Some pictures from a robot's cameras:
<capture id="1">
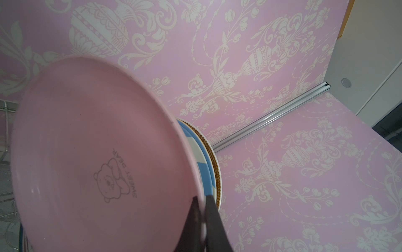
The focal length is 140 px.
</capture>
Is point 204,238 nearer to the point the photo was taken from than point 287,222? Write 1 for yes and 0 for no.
1

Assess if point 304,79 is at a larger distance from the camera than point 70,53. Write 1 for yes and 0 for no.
1

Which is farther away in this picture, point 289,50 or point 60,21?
point 289,50

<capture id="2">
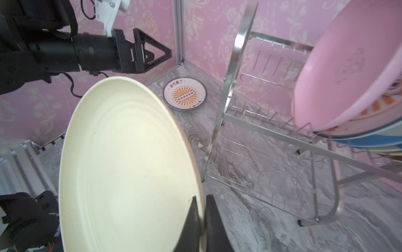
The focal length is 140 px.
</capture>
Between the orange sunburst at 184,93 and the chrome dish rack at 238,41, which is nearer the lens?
the chrome dish rack

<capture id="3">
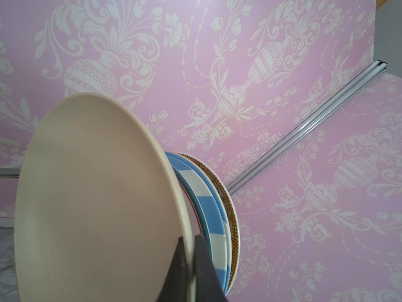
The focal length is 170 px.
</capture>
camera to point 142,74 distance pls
about 0.323m

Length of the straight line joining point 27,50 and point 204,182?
about 0.317m

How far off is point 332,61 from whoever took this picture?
about 0.508m

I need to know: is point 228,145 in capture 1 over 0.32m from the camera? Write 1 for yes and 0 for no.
1

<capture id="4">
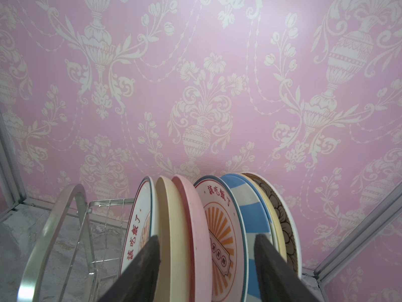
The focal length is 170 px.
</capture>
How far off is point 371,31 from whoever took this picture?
about 0.329m

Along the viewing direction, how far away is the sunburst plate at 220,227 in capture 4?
about 0.255m

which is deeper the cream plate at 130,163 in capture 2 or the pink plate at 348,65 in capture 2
the pink plate

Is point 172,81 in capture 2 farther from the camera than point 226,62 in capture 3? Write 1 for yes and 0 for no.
1

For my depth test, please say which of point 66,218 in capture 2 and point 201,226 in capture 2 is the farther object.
point 66,218 in capture 2

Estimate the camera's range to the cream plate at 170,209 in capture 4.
about 0.180m

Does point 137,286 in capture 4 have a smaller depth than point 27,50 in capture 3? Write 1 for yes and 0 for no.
1

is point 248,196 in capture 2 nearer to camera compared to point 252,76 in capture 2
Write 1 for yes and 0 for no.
1

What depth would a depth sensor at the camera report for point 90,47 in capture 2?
about 0.230m

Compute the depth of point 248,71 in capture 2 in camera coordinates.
about 0.626m

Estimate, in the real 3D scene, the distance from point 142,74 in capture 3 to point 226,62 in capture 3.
about 0.185m

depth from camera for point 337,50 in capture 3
about 0.490m

